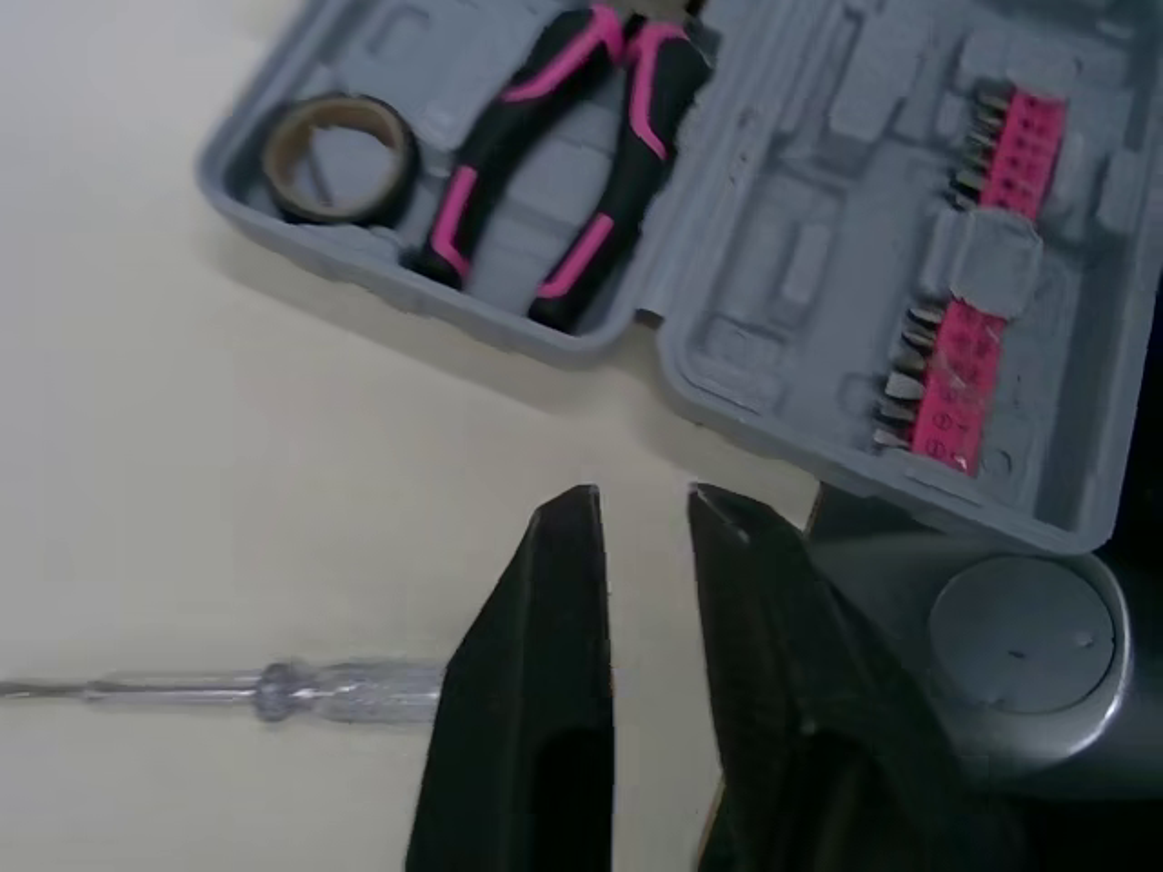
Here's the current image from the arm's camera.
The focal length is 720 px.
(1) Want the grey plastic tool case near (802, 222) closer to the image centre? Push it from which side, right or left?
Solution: right
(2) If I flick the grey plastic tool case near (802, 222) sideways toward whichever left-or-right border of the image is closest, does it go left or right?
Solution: right
